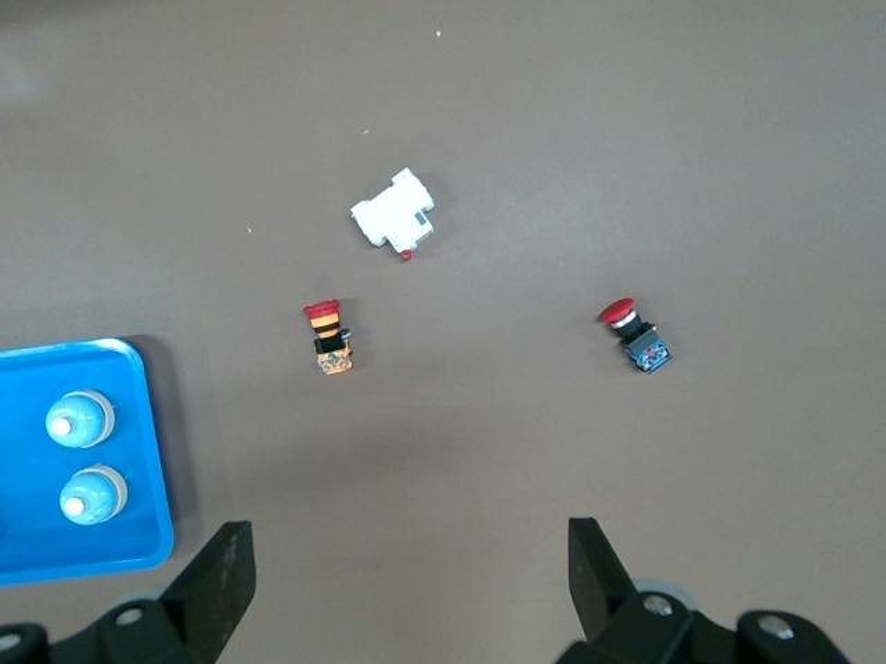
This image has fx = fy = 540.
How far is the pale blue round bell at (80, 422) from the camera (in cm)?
58.9
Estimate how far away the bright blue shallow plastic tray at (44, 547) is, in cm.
61.2
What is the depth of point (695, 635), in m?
0.099
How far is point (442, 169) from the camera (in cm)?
57.7
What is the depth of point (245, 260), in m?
0.591
